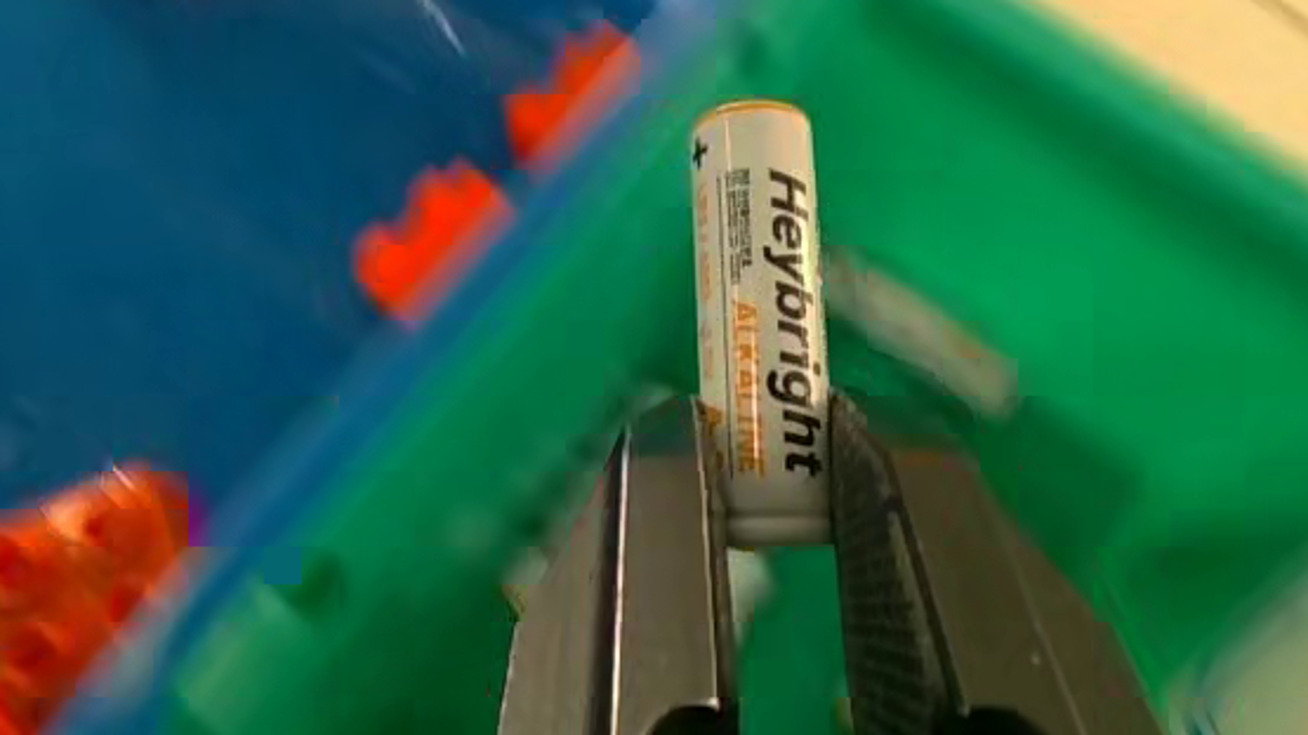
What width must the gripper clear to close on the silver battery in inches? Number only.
0.5
